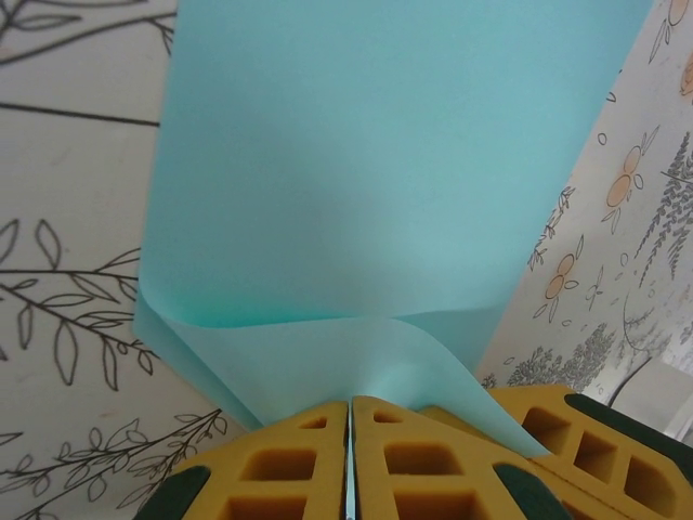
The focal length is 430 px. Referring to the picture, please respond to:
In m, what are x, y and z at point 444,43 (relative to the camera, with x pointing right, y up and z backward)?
(0.018, 0.037, -0.073)

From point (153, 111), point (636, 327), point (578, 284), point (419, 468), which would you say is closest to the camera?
point (153, 111)

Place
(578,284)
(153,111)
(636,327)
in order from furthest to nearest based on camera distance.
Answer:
(636,327)
(578,284)
(153,111)

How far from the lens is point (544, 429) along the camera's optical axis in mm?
112

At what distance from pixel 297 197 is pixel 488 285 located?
6.7 cm

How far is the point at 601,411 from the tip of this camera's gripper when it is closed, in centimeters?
6.8

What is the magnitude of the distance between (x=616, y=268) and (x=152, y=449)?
0.169 metres

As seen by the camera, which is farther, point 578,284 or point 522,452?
point 578,284

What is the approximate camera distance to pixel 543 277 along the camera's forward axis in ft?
0.432

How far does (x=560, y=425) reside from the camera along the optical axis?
108mm

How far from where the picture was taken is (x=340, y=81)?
64 millimetres

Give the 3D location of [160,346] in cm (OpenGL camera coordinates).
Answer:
(-2.8, -1.4, -6.7)

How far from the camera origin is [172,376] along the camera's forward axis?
70 millimetres

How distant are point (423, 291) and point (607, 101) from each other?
0.236 feet

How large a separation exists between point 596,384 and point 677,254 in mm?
74

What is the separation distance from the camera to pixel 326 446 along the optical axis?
70 mm

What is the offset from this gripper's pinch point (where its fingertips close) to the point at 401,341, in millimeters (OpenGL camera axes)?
(11, 17, -1)

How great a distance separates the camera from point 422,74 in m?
0.073

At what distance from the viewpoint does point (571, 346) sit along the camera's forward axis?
6.76 inches

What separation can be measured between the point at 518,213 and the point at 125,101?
3.57 inches

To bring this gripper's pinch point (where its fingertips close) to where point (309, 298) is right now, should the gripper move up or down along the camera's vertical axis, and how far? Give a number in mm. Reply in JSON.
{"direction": "up", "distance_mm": 28}

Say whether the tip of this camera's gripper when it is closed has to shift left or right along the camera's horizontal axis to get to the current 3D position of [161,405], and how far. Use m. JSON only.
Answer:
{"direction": "left", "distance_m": 0.032}

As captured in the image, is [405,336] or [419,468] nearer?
[419,468]

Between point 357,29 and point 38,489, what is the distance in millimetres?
85

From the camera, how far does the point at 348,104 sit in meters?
0.067

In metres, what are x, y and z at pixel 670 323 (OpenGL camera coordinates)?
(0.197, -0.038, -0.253)

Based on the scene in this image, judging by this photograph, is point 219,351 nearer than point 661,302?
Yes
